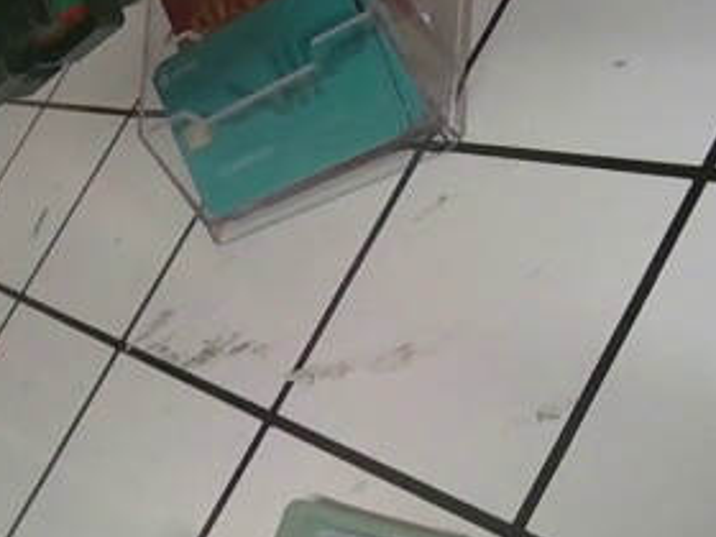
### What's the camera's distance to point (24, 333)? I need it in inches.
17.2 in.

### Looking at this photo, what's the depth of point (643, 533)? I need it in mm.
213 mm.

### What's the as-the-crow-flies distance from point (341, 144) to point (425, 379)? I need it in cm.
9.1 cm.

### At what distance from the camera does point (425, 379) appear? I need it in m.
0.276 m.

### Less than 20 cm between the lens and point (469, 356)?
No.

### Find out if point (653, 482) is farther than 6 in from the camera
Yes.

